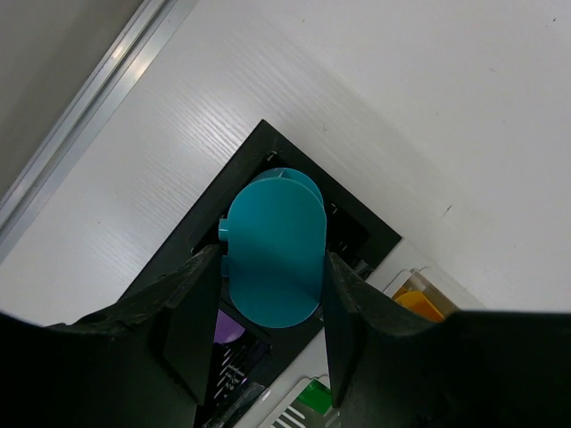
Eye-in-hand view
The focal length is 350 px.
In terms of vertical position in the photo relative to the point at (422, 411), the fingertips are further up.
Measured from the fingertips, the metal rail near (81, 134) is 27.3 centimetres away.
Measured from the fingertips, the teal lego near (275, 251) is 0.6 centimetres away.
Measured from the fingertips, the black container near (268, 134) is 7.7 centimetres away.
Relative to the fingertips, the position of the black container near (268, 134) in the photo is higher.
